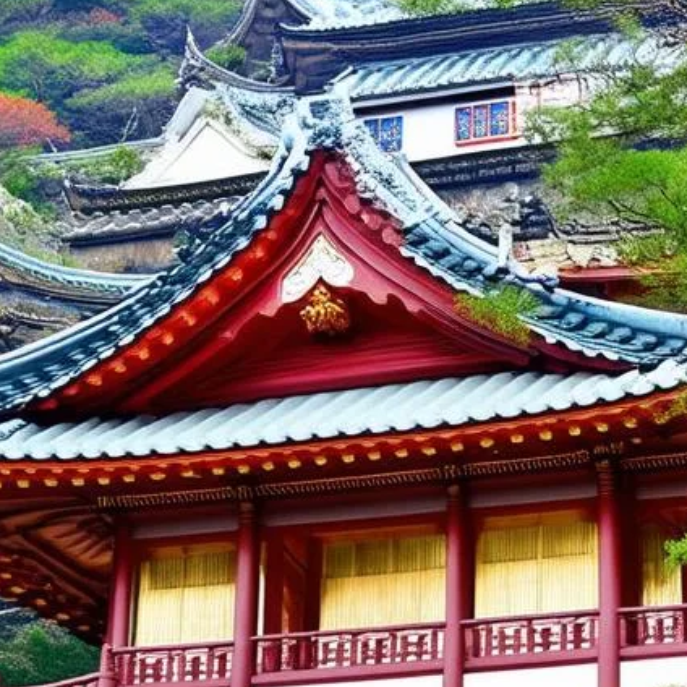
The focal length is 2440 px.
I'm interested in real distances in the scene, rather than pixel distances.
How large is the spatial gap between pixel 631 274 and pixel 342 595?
471 cm

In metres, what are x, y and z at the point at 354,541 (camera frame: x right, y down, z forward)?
(0.09, 1.64, 20.20)

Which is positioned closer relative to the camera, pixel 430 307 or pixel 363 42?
pixel 430 307

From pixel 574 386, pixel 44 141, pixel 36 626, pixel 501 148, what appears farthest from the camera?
pixel 44 141

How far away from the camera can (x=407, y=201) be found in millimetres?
20171

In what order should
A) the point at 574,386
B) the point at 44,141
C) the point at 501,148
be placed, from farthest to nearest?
1. the point at 44,141
2. the point at 501,148
3. the point at 574,386

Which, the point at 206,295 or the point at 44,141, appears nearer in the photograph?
the point at 206,295

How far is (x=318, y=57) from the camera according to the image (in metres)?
43.4

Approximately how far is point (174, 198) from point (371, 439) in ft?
79.1

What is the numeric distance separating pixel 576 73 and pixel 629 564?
4645mm

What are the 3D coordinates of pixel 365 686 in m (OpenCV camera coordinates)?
(0.17, 2.64, 18.76)

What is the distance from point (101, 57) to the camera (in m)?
61.5

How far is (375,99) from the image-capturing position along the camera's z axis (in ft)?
137

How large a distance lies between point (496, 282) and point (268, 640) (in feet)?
11.2

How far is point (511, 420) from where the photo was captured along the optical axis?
60.1ft

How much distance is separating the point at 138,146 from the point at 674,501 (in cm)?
2914

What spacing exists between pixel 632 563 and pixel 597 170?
21.9 ft

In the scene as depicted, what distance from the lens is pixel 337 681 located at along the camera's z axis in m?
18.8

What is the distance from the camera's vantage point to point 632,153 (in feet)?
42.5

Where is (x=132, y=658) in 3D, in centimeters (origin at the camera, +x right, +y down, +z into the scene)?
(-168, 251, 1945)

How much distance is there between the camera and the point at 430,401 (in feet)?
63.3

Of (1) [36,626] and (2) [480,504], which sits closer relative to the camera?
(2) [480,504]

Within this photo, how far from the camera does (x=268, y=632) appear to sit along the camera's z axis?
774 inches
